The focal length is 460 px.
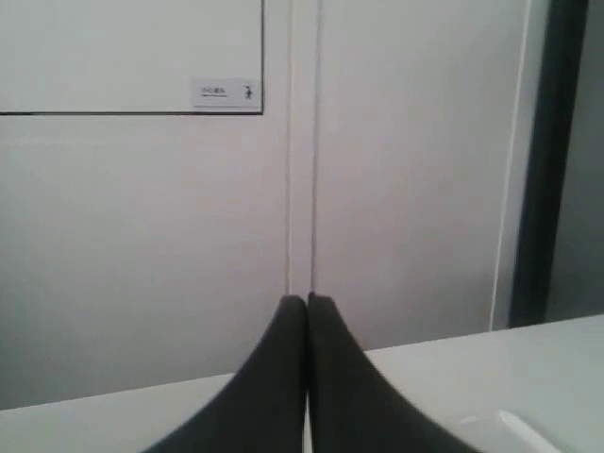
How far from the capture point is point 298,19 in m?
1.030

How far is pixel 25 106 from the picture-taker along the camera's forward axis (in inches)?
36.41

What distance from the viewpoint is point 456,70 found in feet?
3.774

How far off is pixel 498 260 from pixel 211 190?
0.804m

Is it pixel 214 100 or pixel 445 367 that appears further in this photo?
pixel 214 100

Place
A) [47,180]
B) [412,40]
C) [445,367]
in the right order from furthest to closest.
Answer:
[412,40], [47,180], [445,367]

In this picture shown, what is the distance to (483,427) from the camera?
1.910ft

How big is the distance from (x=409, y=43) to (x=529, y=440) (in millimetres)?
861

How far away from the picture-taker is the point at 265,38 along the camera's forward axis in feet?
3.347

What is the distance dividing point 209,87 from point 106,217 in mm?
359

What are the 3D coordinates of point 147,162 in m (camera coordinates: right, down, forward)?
(-0.331, -0.093, 1.010)

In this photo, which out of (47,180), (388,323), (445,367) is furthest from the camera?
(388,323)

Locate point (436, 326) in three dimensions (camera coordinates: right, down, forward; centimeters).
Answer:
(37.6, 33.3, 129.1)

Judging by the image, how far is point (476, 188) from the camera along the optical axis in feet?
4.028

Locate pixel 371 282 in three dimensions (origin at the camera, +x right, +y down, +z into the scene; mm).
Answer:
(185, 202, 1215)

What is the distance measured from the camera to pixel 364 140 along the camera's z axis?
1127 millimetres

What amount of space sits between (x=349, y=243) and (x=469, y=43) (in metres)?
0.572

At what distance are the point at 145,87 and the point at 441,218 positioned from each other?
2.584 ft

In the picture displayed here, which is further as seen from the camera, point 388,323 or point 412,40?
point 388,323

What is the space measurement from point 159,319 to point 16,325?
296 millimetres

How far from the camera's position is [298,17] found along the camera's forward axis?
40.52 inches

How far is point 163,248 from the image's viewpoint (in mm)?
1055

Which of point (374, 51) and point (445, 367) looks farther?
point (374, 51)
